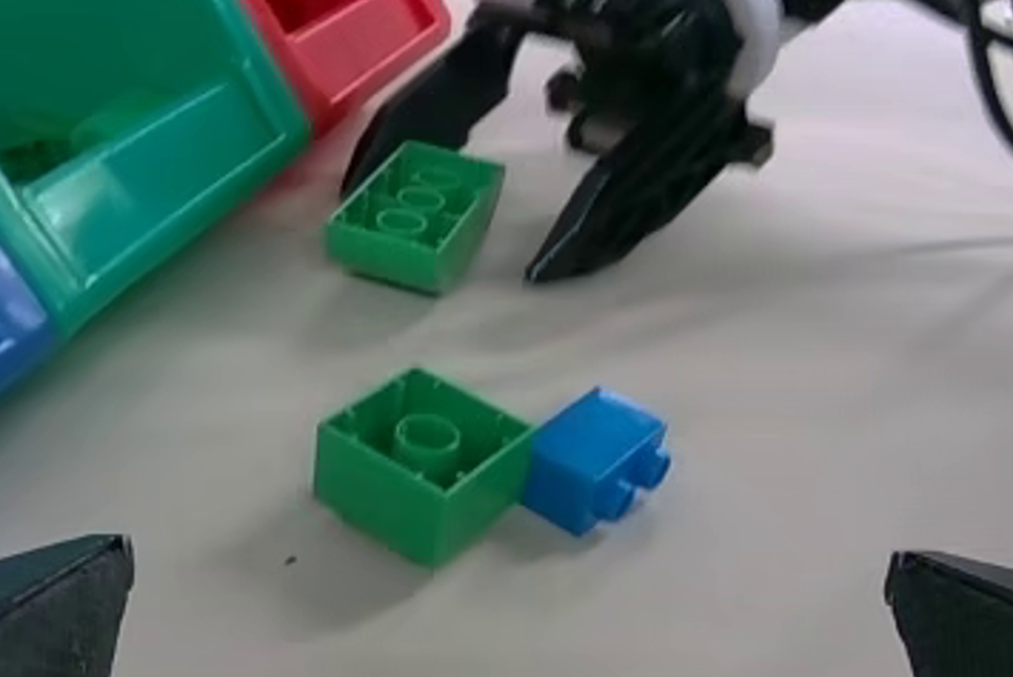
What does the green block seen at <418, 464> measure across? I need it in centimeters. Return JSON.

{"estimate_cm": 4.0}

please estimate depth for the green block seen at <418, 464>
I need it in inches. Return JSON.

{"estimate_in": 8.7}

